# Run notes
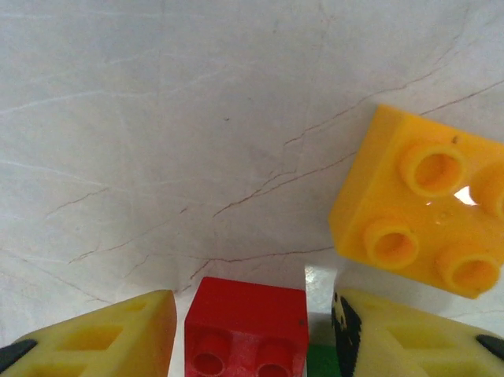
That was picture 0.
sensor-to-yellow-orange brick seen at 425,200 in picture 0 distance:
5.9 cm
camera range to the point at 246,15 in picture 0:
6.8 cm
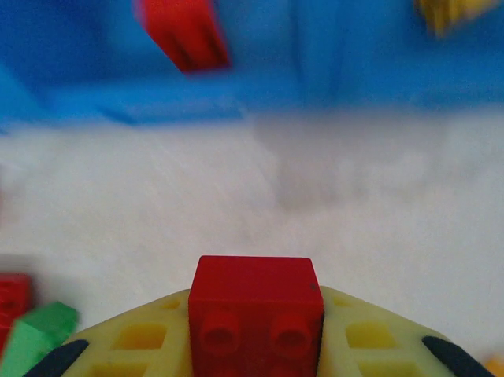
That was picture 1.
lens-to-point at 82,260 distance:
21.6 cm
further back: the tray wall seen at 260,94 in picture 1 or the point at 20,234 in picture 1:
the point at 20,234 in picture 1
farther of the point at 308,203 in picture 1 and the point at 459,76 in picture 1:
the point at 308,203 in picture 1
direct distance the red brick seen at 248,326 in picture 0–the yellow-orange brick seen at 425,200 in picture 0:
5.0 cm
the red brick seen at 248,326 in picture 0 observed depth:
7.7 cm
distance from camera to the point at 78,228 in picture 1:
21.6 cm
